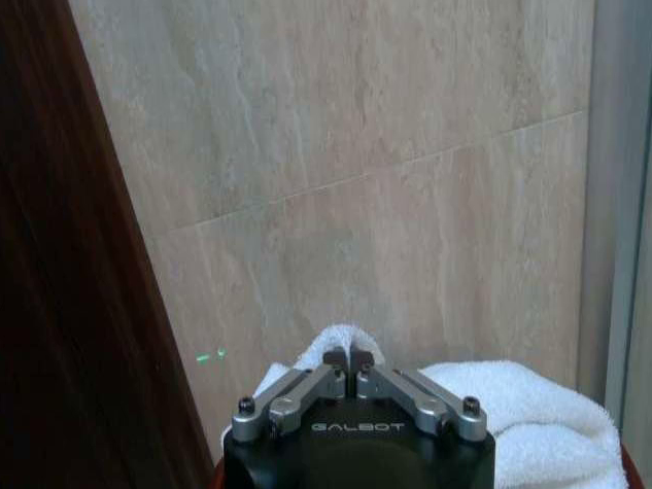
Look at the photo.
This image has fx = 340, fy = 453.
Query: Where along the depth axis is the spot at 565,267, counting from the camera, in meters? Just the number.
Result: 0.352
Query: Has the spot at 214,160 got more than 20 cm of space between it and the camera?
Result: Yep.
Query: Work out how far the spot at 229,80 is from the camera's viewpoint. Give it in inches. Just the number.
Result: 11.8
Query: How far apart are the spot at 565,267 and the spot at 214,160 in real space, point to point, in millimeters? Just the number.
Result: 370
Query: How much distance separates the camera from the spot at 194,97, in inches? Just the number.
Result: 11.8
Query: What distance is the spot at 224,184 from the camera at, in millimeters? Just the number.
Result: 320
